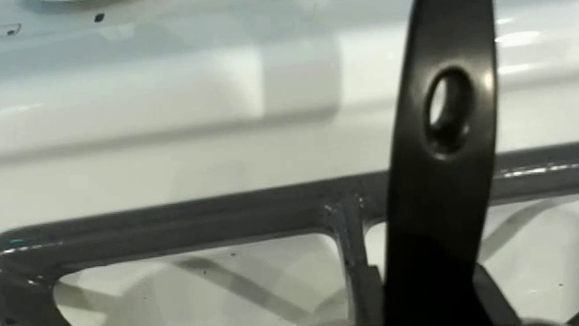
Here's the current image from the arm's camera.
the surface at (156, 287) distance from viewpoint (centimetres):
26.4
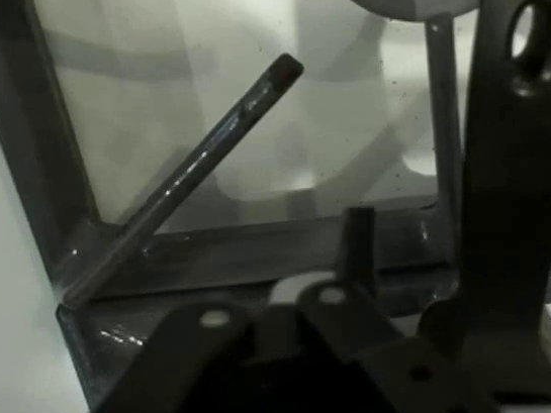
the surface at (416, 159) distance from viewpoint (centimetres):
25.4
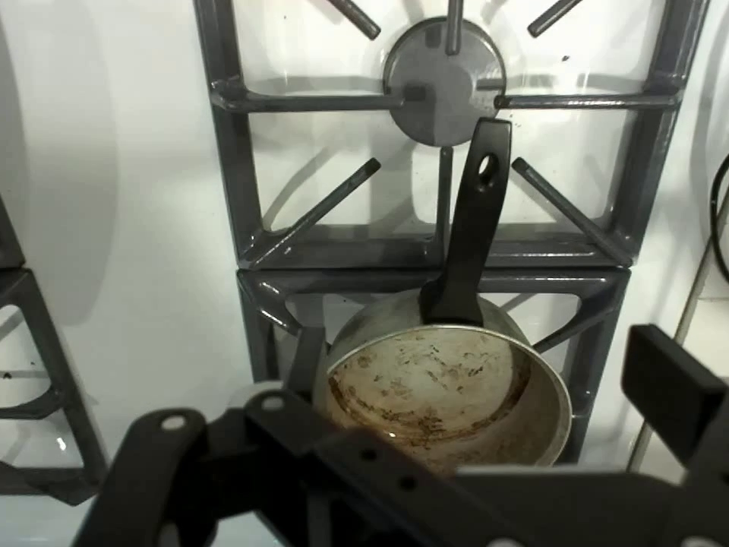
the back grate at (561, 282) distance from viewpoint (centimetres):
36.7
